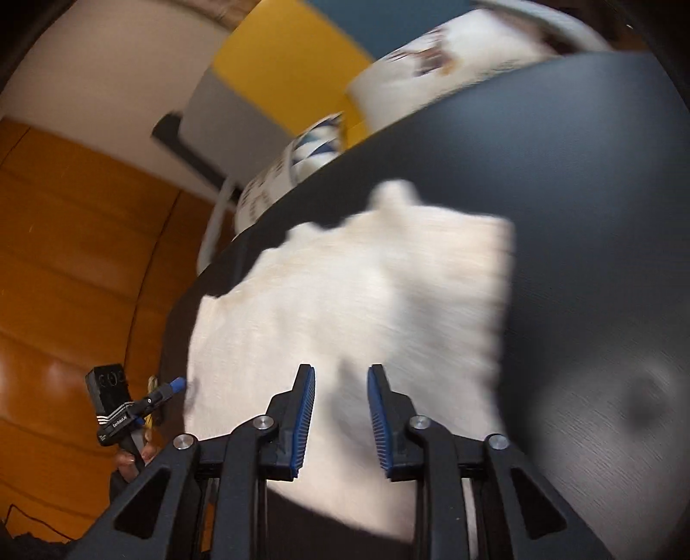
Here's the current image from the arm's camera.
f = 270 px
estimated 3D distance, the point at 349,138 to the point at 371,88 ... 20 cm
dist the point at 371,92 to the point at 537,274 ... 60 cm
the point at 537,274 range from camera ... 13 cm
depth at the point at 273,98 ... 63 cm
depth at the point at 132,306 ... 98 cm
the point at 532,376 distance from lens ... 12 cm
